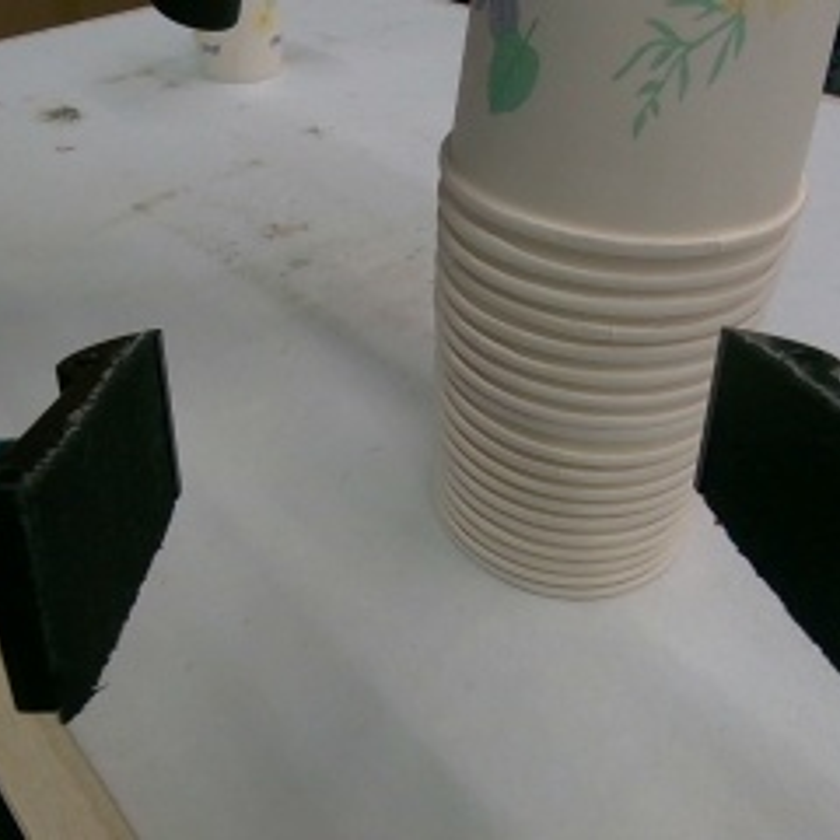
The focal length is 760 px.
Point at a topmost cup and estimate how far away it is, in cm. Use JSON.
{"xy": [638, 99], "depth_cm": 12.0}
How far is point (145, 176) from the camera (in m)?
0.382
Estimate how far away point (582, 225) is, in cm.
13.3
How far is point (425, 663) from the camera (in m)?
0.182
